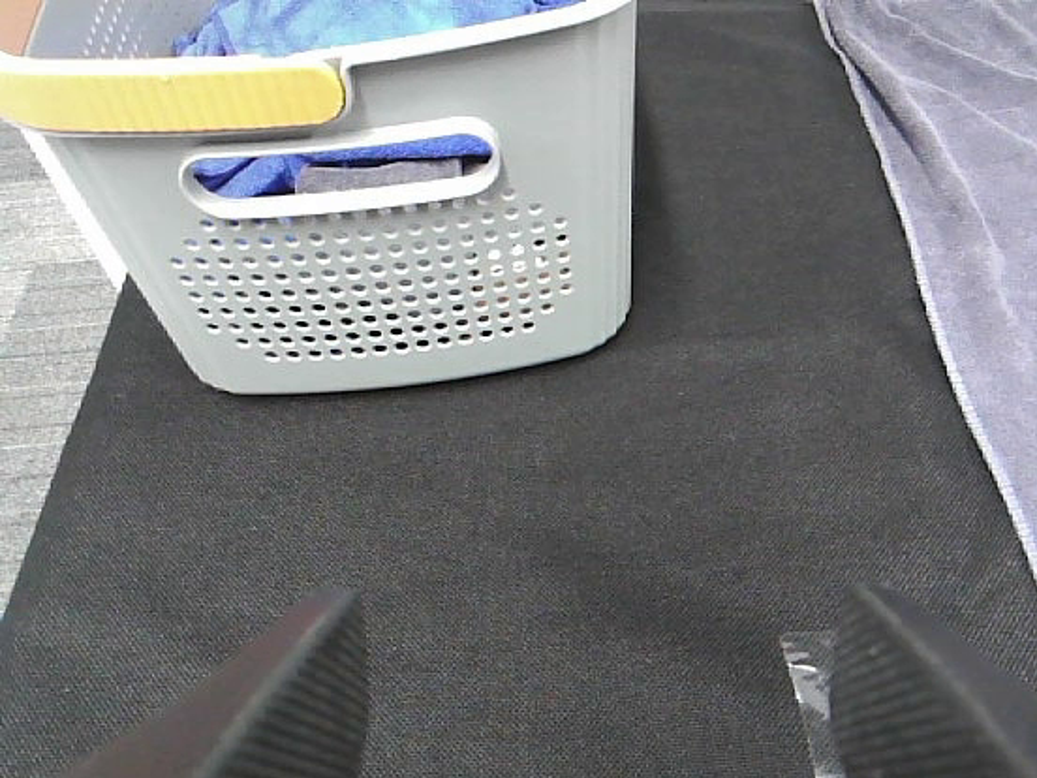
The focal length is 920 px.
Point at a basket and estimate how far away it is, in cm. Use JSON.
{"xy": [485, 271], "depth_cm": 41.3}
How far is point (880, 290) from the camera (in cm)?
49.6
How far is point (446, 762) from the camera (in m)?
0.351
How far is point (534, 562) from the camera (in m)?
0.403
